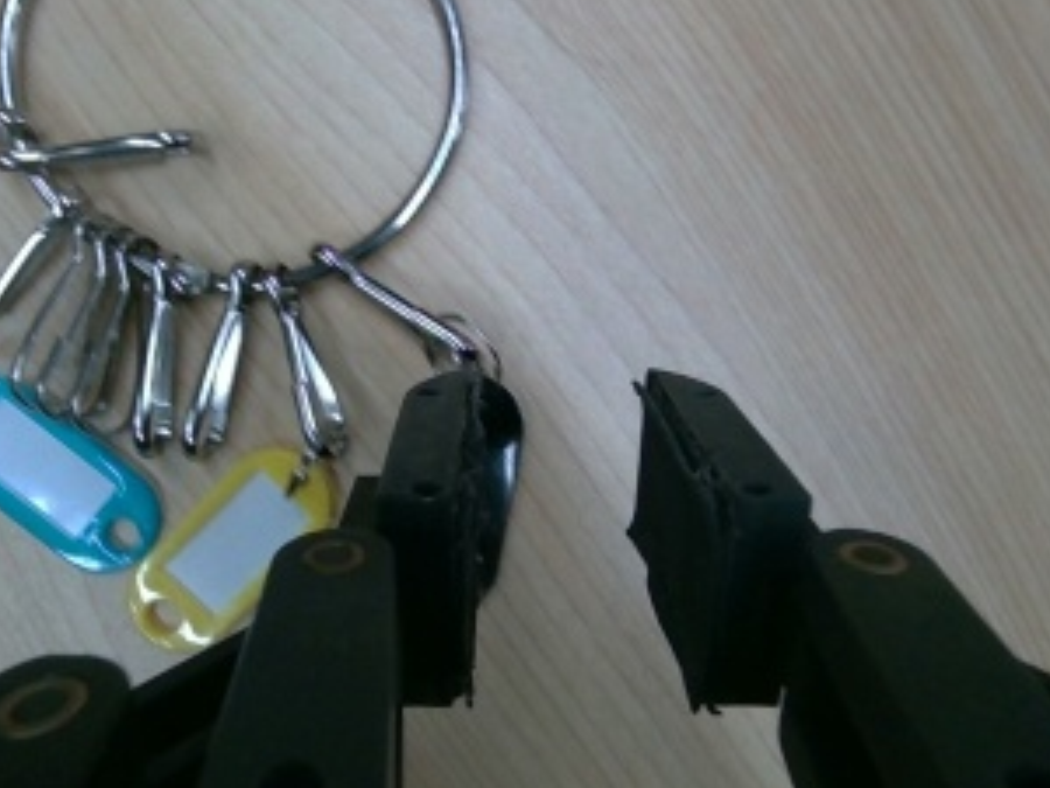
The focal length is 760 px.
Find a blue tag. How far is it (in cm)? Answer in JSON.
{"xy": [26, 457], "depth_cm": 14.3}
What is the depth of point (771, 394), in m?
0.153
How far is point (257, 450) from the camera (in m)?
0.148
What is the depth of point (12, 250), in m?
0.144
